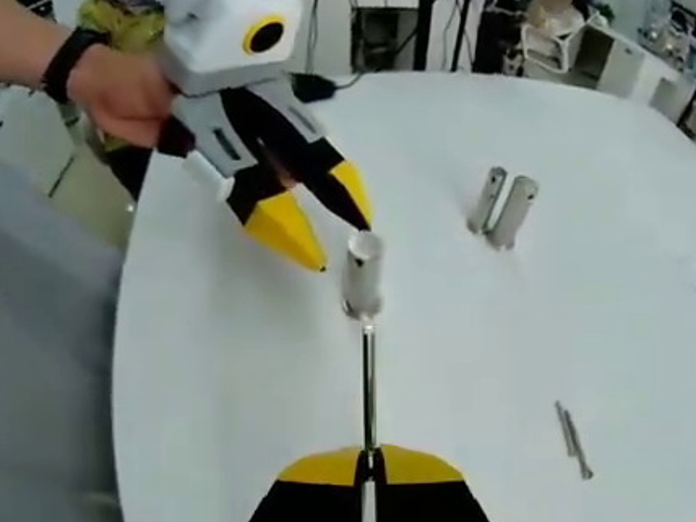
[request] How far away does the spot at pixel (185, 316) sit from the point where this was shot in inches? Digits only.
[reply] 9.1
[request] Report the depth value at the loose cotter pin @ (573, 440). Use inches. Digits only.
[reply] 6.6
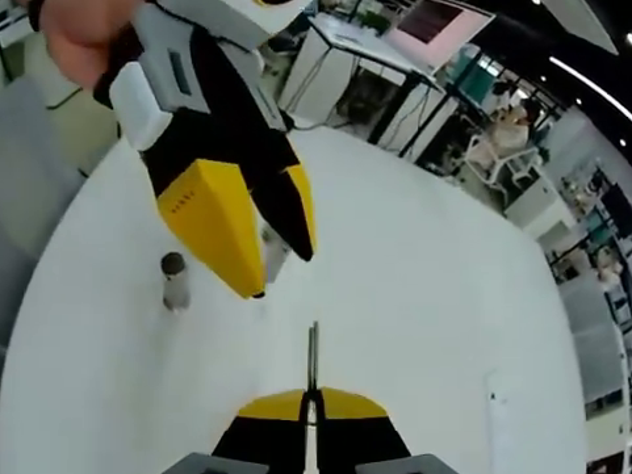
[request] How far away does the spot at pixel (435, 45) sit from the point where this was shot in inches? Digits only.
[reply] 19.9
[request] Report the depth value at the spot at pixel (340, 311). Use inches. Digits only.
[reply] 11.3
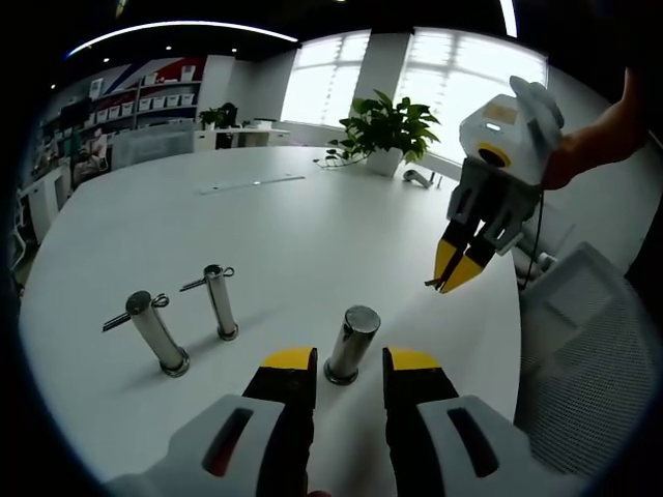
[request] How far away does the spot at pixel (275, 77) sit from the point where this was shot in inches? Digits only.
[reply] 131.7
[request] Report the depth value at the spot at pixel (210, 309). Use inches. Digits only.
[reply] 6.4
